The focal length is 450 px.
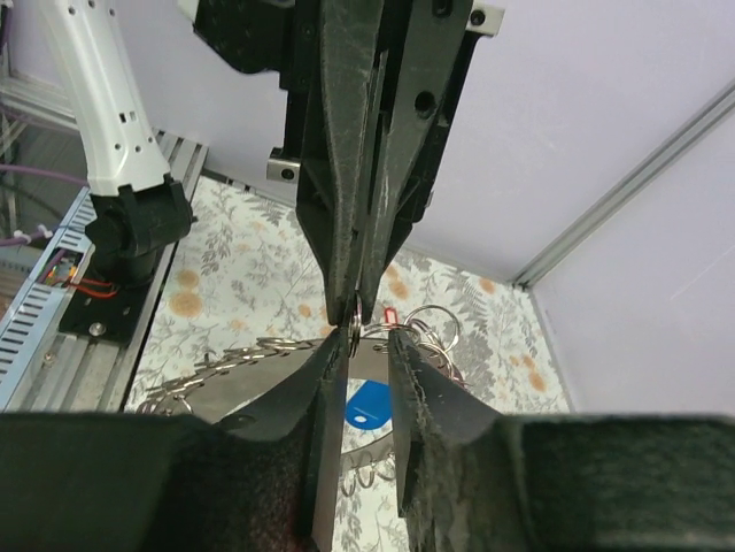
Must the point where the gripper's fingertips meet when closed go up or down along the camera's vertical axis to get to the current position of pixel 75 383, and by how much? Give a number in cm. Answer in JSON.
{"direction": "down", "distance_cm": 8.4}

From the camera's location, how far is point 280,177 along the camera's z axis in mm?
213

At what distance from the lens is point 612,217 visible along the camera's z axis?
872 mm

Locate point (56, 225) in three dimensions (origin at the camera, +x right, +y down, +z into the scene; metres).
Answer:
(-0.386, -0.068, 0.545)

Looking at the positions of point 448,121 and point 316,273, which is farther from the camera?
point 316,273

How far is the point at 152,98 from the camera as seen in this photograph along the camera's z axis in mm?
693

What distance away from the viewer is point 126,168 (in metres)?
0.423

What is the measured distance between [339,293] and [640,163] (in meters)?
0.869

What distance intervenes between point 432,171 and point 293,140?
66 mm

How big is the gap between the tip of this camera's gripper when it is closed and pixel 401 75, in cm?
9.2

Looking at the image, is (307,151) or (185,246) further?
(185,246)

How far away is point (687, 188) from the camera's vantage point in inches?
29.56

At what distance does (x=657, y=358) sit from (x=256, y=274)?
646mm

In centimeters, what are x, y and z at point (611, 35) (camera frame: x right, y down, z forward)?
(35.2, -36.0, 65.1)

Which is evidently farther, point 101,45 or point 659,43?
point 659,43

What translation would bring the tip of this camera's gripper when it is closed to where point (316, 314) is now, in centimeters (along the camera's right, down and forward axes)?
(-7.9, 3.0, 50.6)

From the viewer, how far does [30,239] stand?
1.663ft

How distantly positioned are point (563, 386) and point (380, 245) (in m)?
0.798

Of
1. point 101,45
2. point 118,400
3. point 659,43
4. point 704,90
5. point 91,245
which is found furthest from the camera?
point 704,90

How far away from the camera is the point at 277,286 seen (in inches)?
25.57

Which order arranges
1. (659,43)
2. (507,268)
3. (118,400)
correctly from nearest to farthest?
(118,400)
(659,43)
(507,268)

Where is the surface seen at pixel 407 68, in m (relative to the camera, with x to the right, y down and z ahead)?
(0.013, -0.075, 0.158)

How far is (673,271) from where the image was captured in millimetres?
735

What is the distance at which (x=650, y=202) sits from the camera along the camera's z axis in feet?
2.642

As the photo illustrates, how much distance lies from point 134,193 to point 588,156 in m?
0.739

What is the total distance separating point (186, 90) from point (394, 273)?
1.458 feet

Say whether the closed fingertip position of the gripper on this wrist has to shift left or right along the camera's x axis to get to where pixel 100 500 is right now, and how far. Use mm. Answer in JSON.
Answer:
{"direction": "left", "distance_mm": 18}
